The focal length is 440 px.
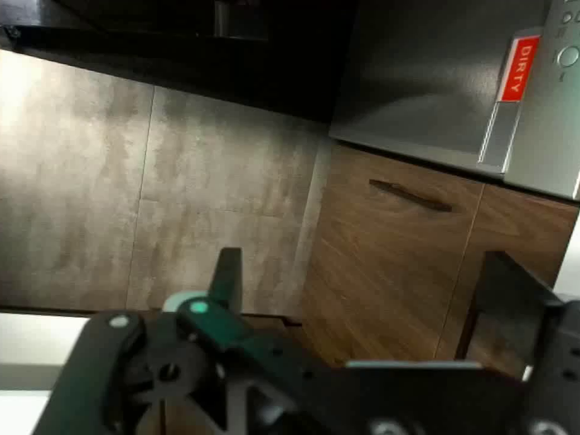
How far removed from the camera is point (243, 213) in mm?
1257

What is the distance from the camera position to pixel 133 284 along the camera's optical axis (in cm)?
120.8

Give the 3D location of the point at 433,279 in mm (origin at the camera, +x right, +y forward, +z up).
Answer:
(221, 693, -96)

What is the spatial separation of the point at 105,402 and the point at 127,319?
1.07 inches

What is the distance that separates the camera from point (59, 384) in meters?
0.086

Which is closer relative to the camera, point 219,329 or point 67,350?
point 219,329

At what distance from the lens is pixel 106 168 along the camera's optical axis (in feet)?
3.670

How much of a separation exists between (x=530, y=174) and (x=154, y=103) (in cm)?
88.2

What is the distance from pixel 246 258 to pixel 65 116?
60.1 centimetres

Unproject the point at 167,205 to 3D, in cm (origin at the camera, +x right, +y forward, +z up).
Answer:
(-33.2, 118.7, 3.2)

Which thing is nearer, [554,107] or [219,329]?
[219,329]

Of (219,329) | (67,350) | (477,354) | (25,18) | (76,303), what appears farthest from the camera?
(76,303)

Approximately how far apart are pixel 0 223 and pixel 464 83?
3.556ft

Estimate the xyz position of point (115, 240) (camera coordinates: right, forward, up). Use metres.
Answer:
(-0.466, 1.168, -0.062)

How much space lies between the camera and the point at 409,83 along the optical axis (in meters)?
0.862

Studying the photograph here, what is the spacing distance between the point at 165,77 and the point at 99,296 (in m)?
0.611

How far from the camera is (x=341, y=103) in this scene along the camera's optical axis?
1175 mm

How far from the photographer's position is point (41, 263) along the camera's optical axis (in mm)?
1128

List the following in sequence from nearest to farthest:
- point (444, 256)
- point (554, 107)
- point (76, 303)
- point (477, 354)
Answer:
point (554, 107) < point (477, 354) < point (444, 256) < point (76, 303)

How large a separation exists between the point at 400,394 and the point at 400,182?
2.554ft

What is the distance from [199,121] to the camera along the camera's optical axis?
45.62 inches

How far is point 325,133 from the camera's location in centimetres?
126.6
